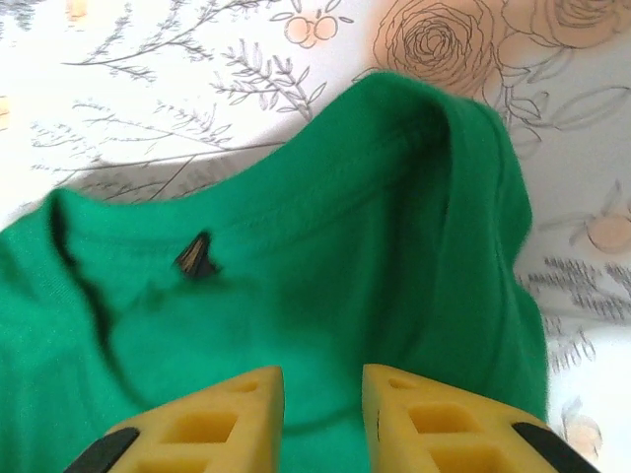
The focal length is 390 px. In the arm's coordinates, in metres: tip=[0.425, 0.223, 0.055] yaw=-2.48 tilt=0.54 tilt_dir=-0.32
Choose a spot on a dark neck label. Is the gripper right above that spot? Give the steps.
Dark neck label: at (194, 256)
Where the gripper would land: (348, 353)
Offset right in the picture: about -0.054 m
Offset up in the picture: about 0.030 m
Picture right, in the arm's axes = (cos(yaw), sin(yaw)) = (cos(-2.48), sin(-2.48)) = (-0.789, -0.614)
Picture up, in the arm's axes = (-sin(yaw), cos(yaw)) = (0.614, -0.789)
Move = offset right * picture right + offset up * picture up = -0.054 * (-0.789, -0.614) + 0.030 * (0.614, -0.789) = (0.061, 0.009) m
Target = tip + move = (0.425, 0.223) + (0.061, 0.009) = (0.486, 0.232) m
Length of the move = sqrt(0.061^2 + 0.009^2) = 0.062 m
Lined up (within 0.02 m)? 0.062 >= 0.02, so no
